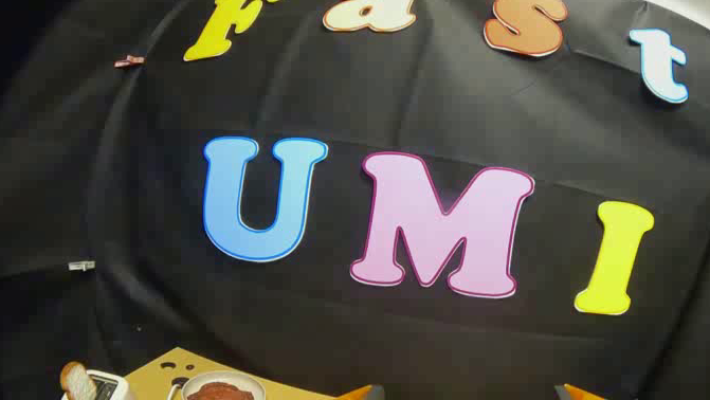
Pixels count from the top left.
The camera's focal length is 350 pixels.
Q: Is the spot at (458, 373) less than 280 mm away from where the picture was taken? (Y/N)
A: N
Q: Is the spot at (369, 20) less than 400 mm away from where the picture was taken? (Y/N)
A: N
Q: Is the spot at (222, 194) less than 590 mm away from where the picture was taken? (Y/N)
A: N
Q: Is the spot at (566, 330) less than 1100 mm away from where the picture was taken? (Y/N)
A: Y
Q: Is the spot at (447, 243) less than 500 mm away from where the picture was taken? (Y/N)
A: N
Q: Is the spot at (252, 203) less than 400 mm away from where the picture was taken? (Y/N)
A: N
